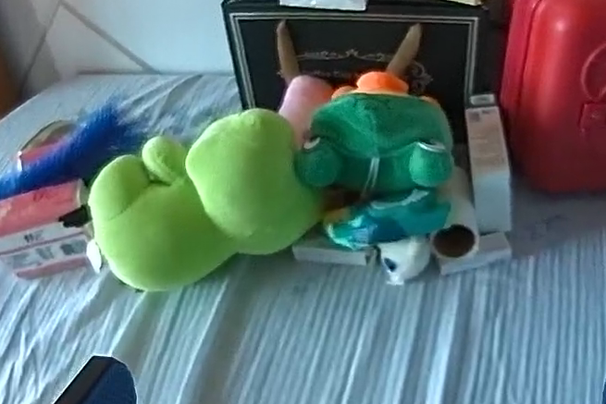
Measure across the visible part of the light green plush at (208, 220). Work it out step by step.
Physical size ≈ 10.8 cm
Opposite edges: (181, 143), (224, 262)
Size in pixels = sqrt((224 - 181)^2 + (262 - 143)^2) = 127 px
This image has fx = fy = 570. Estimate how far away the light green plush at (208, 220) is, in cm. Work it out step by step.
Depth = focal length * physical size / size in pixels = 570 * 10.8 / 127 = 48.5 cm
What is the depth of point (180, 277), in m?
0.466
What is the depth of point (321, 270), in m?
0.540
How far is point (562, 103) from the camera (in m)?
0.490
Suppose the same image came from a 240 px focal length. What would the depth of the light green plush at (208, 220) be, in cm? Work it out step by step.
Depth = focal length * physical size / size in pixels = 240 * 10.8 / 127 = 20.4 cm
